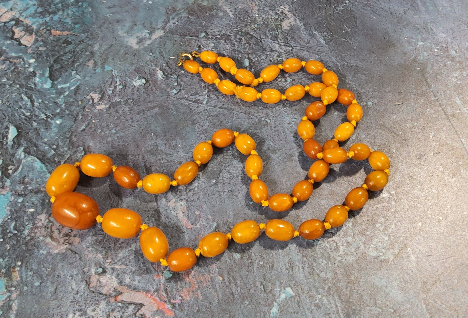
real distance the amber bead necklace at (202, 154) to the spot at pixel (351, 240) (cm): 9.2
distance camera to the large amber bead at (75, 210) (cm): 26.5
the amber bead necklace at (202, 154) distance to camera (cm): 28.6
